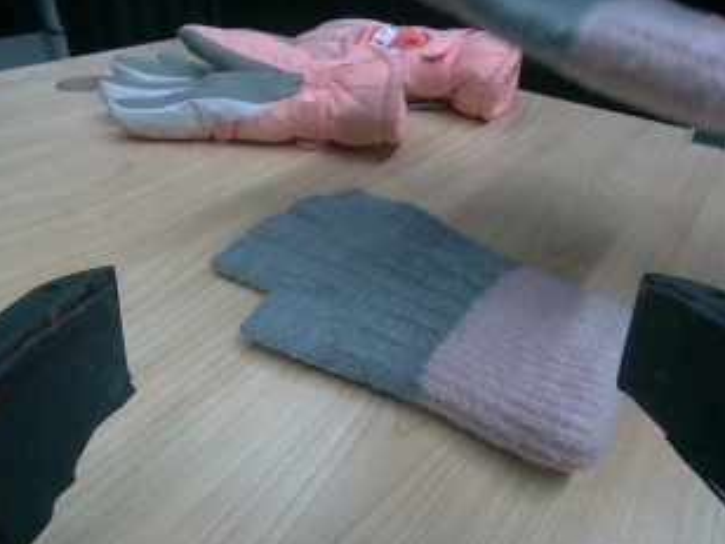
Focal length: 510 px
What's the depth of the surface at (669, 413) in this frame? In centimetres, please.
7.9cm.
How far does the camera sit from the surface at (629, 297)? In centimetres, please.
22.2cm.
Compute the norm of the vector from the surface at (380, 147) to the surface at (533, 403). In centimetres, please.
22.3cm.
